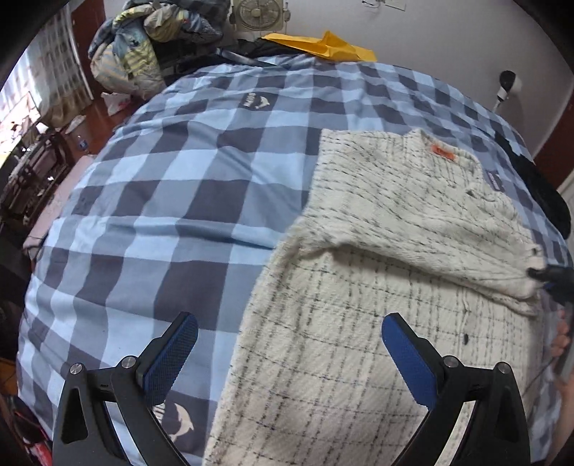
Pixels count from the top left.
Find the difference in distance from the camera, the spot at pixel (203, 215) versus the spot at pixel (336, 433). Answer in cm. It's 10.4 cm deeper.
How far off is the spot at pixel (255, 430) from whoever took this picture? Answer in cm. Depth: 15.9 cm.
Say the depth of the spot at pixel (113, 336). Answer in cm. I'd estimate 19.0 cm.
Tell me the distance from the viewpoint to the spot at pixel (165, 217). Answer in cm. That's 26.4 cm.
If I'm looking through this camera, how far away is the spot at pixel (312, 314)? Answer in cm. The depth is 21.4 cm.
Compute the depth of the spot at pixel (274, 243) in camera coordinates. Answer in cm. That's 24.5 cm.
